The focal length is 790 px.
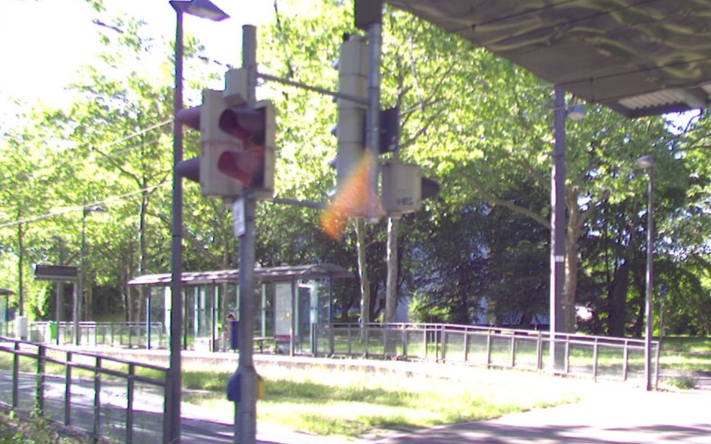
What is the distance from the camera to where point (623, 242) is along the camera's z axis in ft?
139

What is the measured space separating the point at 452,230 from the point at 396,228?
981 inches

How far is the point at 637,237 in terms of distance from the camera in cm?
4135

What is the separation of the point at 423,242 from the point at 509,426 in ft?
111

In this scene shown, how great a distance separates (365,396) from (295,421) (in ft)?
9.78

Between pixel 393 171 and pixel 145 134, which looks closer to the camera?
pixel 393 171

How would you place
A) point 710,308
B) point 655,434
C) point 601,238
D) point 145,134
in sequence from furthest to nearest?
point 710,308, point 601,238, point 145,134, point 655,434

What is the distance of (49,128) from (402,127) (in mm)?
27214

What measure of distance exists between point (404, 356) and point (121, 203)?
108ft

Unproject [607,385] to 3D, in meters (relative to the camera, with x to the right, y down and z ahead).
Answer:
(5.23, 3.26, 15.63)

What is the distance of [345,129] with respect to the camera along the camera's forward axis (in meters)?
6.44

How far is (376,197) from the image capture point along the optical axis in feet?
20.3

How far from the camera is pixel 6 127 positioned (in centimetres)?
3844

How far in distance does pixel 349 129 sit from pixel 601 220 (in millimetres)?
36420

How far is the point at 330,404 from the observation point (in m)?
12.0

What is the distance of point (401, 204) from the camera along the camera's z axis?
245 inches

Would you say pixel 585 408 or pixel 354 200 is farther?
pixel 585 408

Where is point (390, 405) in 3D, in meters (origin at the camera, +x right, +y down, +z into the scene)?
(0.56, 2.75, 12.00)

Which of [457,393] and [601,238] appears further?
[601,238]

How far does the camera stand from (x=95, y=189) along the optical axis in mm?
40382

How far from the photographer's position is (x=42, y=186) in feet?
123

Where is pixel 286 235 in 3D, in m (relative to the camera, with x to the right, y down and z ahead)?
(-4.17, 0.86, 50.18)

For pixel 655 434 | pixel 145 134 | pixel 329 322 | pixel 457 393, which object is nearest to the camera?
pixel 655 434
